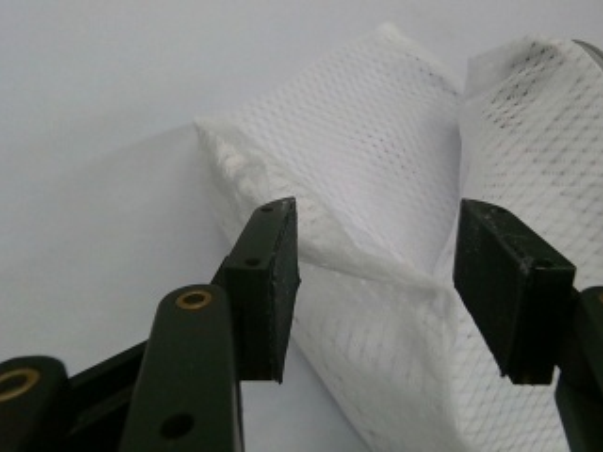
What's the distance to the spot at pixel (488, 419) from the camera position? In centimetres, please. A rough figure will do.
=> 18 cm
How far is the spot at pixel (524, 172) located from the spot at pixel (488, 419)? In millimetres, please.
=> 124 mm
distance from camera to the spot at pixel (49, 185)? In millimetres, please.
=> 192 mm
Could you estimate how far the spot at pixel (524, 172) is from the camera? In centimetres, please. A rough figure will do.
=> 20 cm
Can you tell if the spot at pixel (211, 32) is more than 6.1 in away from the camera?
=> yes
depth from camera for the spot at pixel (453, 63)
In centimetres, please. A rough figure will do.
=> 29 cm
